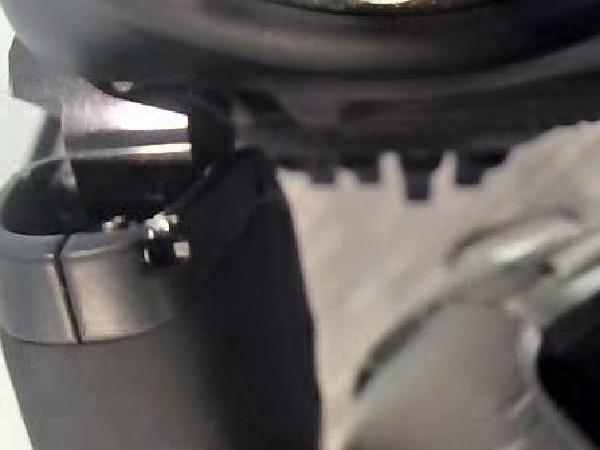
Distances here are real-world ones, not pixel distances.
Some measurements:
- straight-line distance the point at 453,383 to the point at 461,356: 0.9 cm
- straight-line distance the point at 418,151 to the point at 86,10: 5.3 cm
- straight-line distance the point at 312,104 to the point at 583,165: 57.0 cm
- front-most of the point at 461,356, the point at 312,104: the point at 312,104
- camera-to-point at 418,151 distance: 7.3 cm
